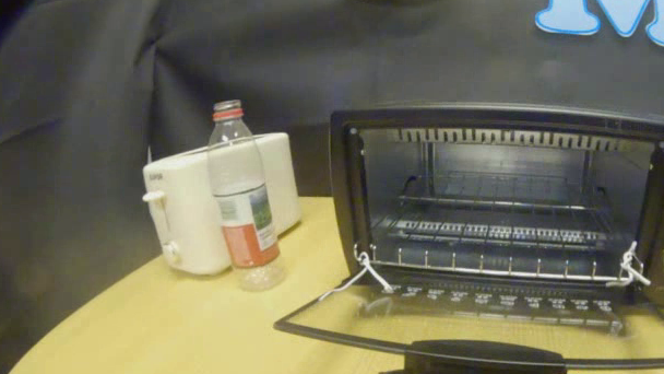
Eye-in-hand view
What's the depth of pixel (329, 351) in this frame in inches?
10.6 inches.
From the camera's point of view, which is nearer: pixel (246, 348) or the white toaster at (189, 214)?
Pixel (246, 348).
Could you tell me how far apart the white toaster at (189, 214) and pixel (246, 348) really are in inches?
8.0 inches.
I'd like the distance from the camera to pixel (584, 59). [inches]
17.8 inches.
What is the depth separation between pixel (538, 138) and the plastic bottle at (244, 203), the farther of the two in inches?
5.7 inches.
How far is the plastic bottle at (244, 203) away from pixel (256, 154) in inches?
2.4 inches.
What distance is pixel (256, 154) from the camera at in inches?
15.1 inches.
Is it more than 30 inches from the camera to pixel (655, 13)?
No.
